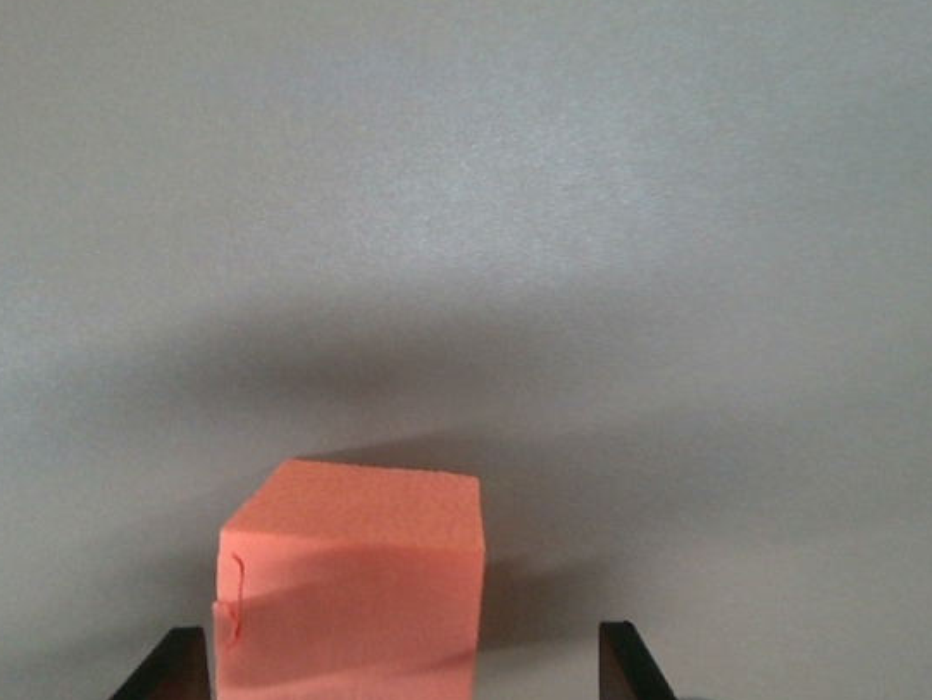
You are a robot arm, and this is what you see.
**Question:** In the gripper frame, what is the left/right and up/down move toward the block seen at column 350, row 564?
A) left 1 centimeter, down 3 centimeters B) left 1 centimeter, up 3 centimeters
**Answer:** B)

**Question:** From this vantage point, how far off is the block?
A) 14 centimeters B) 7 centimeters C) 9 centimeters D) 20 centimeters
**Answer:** A)

